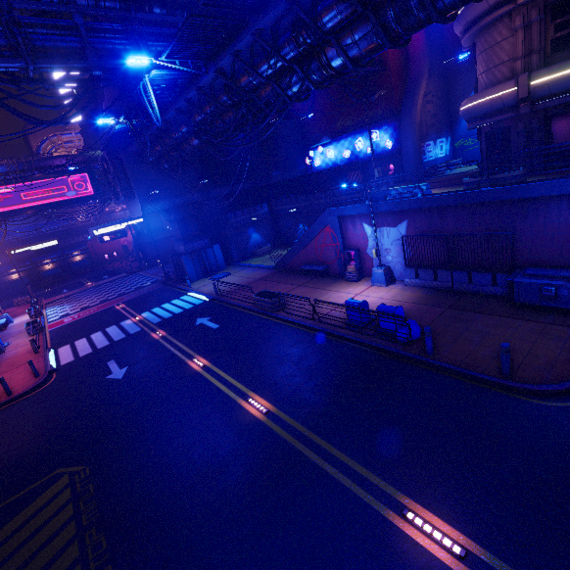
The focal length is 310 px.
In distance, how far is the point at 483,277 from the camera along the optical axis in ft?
47.0

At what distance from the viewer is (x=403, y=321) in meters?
11.8

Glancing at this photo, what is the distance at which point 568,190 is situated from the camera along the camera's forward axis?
36.9 ft

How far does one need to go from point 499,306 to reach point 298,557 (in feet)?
39.2

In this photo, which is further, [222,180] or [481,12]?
[222,180]

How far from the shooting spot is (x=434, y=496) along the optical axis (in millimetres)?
6986

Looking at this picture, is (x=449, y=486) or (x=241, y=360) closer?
(x=449, y=486)

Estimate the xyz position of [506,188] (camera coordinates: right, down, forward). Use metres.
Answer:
(8.90, -3.90, 12.59)

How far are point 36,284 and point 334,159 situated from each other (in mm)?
54310

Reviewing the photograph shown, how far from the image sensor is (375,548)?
631cm

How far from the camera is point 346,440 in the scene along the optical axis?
8.90 m

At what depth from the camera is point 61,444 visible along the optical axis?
11.7 meters

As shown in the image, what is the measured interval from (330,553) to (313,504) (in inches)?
41.8

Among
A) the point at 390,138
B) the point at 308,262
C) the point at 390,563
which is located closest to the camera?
the point at 390,563

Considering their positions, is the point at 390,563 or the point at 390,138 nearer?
the point at 390,563

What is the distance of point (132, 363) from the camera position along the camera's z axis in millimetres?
16764

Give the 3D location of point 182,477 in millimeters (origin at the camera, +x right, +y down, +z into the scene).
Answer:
(-2912, 5444, 9012)

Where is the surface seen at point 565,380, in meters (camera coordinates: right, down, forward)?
(7.74, 2.62, 8.83)

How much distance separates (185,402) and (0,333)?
28341mm

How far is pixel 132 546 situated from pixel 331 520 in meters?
4.73

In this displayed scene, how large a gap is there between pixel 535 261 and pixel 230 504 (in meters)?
14.3

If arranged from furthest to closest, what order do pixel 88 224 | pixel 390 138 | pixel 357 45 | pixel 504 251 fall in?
1. pixel 88 224
2. pixel 390 138
3. pixel 504 251
4. pixel 357 45

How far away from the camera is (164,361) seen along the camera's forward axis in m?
16.1
